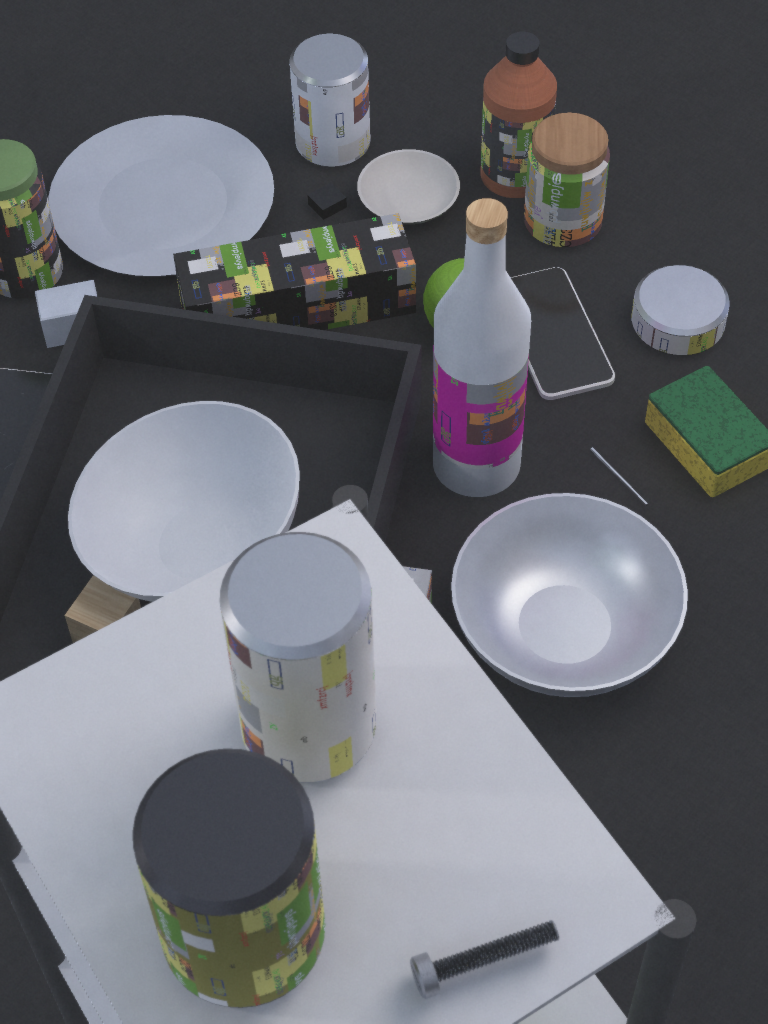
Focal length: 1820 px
Is the can near (302, 653) nearer to the camera than the block near (61, 309), or the other way round?
=> The can
what's the real distance point (563, 240) to the block near (61, 309)
=> About 0.47 m
Check which of the phone near (561, 337) and point (534, 969) is farther from the camera.
=> The phone near (561, 337)
Compare the depth of point (179, 116) and point (441, 660). Which is farther?
=> Point (179, 116)
